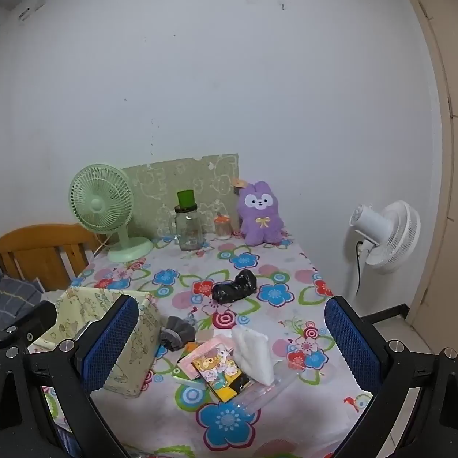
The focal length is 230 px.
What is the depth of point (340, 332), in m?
0.089
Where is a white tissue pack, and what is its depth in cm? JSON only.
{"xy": [254, 354], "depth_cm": 24.9}
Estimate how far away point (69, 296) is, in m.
0.345
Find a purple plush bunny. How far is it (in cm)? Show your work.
Location: (261, 215)
Edges: (240, 217), (278, 211)
Size in pixels = sqrt((278 - 240)^2 + (217 - 211)^2) = 38 px
Real size ≈ 12.4 cm
Depth = focal length * real size / size in pixels = 230 * 12.4 / 38 = 75.1 cm
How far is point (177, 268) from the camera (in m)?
0.604
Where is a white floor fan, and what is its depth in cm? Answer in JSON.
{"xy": [384, 235], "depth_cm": 65.3}
